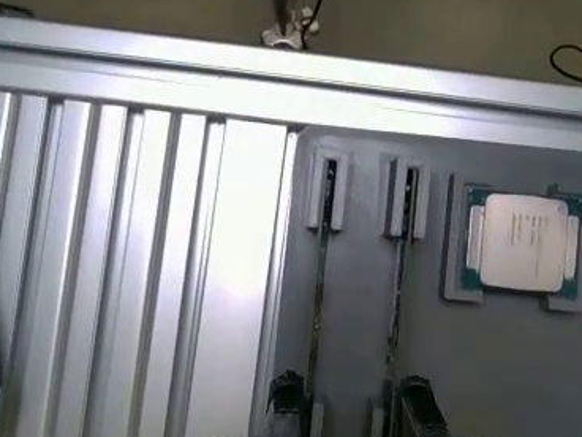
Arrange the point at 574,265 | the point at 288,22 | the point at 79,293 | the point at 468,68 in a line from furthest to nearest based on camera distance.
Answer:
the point at 468,68 → the point at 288,22 → the point at 79,293 → the point at 574,265

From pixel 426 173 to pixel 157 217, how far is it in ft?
0.419

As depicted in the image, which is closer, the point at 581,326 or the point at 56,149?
the point at 581,326

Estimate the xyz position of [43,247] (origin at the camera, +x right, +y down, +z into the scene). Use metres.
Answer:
(-0.119, 0.014, 0.300)

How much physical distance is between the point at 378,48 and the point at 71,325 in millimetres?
983

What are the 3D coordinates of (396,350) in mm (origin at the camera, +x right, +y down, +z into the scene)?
(48, 60, 285)

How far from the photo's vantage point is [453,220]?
27.9 centimetres

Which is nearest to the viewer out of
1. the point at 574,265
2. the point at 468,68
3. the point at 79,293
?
the point at 574,265

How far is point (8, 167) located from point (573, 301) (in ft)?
0.889

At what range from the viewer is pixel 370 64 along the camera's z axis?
0.985 feet

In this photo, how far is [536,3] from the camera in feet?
3.846

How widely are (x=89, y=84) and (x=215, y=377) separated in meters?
0.153

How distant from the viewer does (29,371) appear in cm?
29.5

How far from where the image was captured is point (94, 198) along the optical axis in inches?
11.82

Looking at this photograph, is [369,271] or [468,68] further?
[468,68]

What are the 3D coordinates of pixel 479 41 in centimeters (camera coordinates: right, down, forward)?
(35.7, -33.4, 116.7)

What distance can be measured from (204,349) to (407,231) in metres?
0.110

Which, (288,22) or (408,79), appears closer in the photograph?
(408,79)

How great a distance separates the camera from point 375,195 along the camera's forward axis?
290 mm

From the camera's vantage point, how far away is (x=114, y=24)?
118.3cm

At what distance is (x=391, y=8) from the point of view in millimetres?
1171

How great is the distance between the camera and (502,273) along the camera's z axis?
0.275 metres
